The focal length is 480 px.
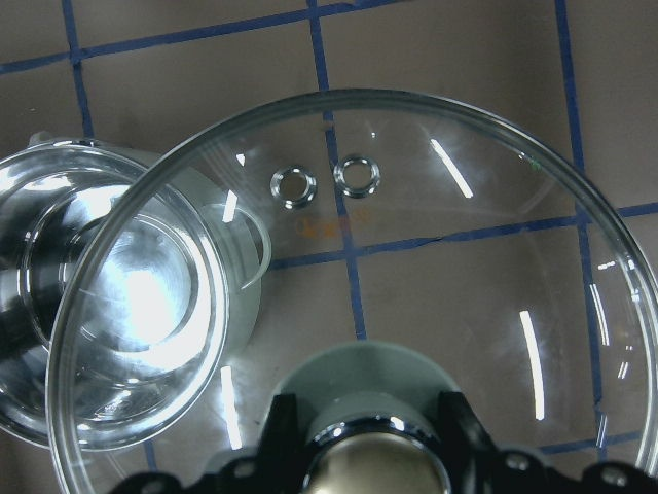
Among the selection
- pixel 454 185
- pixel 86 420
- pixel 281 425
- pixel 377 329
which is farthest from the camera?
pixel 377 329

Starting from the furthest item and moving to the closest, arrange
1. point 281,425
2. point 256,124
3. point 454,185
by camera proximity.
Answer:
point 454,185 → point 256,124 → point 281,425

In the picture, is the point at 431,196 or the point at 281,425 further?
the point at 431,196

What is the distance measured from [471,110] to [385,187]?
0.27 m

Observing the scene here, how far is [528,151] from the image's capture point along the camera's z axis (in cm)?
18.3

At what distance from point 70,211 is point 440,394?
0.40 meters

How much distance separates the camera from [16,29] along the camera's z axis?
0.47 meters

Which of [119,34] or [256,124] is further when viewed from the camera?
[119,34]

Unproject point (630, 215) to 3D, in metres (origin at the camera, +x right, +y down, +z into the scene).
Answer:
(0.293, -0.028, 0.470)

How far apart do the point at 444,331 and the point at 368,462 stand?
38.0cm

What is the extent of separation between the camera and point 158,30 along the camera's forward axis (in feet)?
1.53

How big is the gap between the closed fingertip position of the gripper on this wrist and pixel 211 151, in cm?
11.7

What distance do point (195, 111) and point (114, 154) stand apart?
140 millimetres

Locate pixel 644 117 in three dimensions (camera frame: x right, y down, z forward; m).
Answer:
(0.300, -0.123, 0.460)

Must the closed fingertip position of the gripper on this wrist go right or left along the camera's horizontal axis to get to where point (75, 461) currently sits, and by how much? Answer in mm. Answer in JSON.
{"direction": "left", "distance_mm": 114}

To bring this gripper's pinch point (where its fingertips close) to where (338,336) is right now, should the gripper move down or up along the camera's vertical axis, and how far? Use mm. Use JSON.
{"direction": "down", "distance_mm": 35}

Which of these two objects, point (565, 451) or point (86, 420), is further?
point (565, 451)

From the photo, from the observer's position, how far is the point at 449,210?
47.1cm

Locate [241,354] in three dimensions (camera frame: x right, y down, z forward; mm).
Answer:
(-97, 114, 490)

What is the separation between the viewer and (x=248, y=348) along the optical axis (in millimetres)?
492

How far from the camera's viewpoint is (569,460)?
1.633 ft

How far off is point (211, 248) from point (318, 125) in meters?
0.15

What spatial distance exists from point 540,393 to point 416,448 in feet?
1.40

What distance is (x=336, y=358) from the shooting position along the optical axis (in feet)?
0.49

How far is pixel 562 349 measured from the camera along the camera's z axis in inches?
19.10

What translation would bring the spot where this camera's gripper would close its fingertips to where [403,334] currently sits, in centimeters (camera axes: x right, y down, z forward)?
(5.9, 3.4, 32.9)

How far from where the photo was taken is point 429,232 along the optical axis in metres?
0.48
